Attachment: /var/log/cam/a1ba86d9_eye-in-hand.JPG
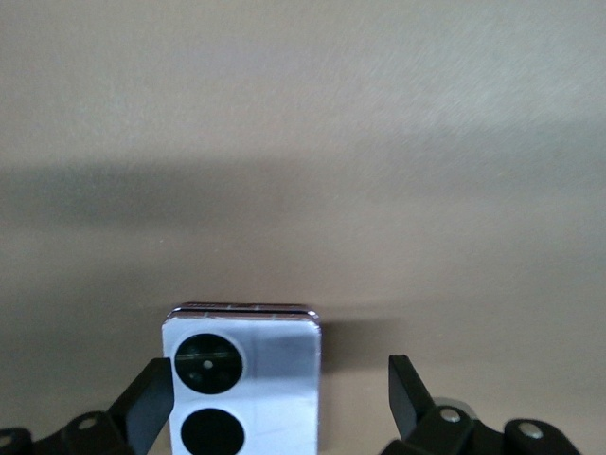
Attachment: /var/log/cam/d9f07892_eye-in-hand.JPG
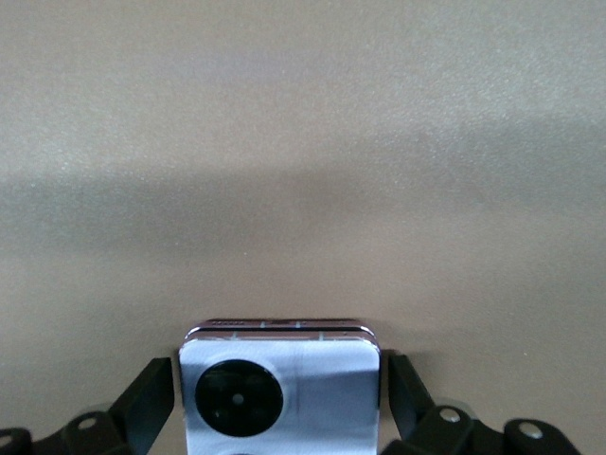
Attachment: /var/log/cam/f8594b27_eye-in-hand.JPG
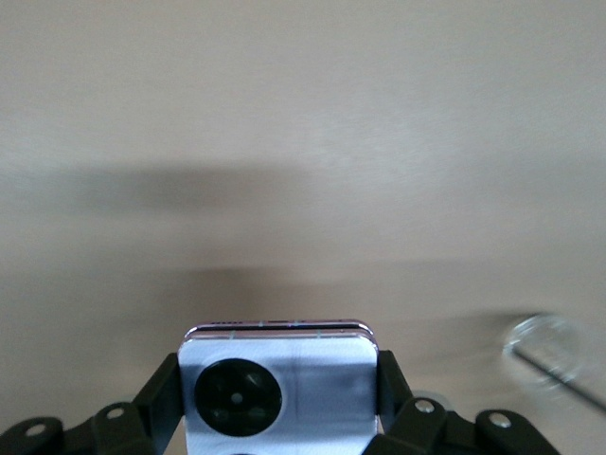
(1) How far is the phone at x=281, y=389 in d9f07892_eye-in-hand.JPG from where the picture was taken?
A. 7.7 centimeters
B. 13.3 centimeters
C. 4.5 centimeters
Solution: B.
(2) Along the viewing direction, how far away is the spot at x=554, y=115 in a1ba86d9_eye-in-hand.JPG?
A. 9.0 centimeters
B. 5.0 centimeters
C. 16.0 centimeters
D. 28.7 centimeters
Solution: C.
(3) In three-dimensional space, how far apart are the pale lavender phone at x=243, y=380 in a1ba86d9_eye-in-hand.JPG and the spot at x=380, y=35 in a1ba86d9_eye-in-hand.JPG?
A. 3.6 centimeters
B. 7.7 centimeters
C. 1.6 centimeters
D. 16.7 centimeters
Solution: D.
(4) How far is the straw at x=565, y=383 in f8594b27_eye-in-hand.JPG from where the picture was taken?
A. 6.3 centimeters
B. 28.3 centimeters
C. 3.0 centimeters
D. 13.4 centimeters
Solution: B.
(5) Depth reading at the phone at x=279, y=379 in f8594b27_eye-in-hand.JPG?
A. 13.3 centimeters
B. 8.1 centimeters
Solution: A.
